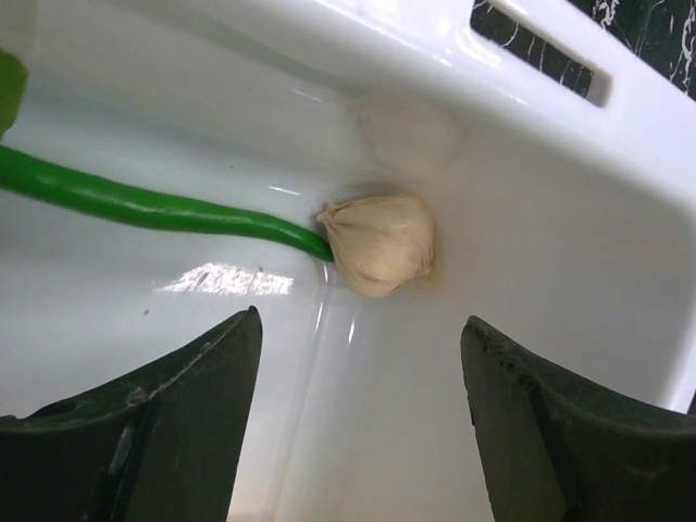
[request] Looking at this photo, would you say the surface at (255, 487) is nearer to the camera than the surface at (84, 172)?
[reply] no
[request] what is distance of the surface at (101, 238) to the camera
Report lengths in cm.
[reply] 18.3 cm
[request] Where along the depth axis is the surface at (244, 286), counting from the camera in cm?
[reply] 21.5 cm
